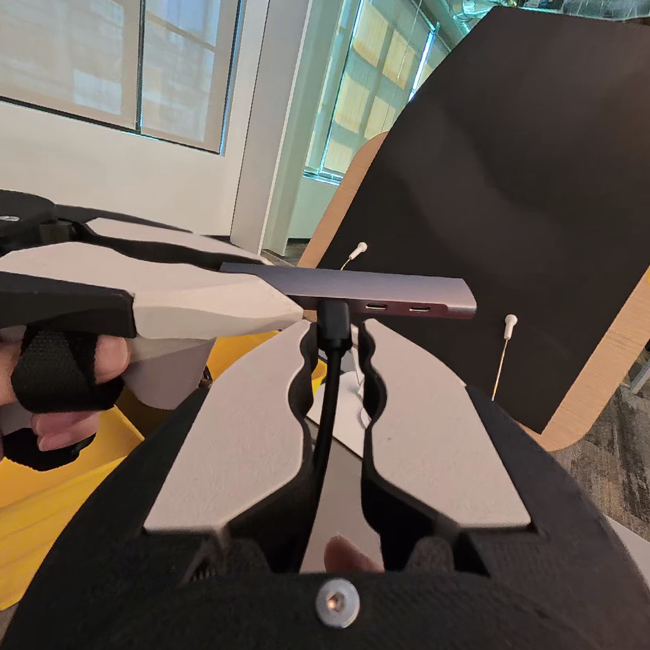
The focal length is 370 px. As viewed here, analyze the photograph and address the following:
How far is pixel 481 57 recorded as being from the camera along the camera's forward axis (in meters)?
0.435

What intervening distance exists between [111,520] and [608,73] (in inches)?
20.86

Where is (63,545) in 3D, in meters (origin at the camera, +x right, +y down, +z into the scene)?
(-0.042, 0.036, 0.061)

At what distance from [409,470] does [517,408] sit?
0.978 ft

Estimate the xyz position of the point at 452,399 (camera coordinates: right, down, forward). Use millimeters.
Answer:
(32, 18, 89)

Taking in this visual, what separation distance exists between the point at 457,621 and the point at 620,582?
28mm

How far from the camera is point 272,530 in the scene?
0.069 m

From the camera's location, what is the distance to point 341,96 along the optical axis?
4198 mm

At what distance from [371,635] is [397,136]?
467 millimetres

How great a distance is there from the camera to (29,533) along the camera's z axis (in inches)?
8.12

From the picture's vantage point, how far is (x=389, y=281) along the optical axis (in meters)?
0.155

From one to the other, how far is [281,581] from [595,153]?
0.439m

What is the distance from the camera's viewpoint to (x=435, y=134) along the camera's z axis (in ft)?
1.362

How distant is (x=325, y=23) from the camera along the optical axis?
3181mm

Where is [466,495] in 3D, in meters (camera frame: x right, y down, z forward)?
(0.027, 0.032, 0.065)

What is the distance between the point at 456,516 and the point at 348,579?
0.023m

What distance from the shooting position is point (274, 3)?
119.14 inches

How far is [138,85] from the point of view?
2711 mm
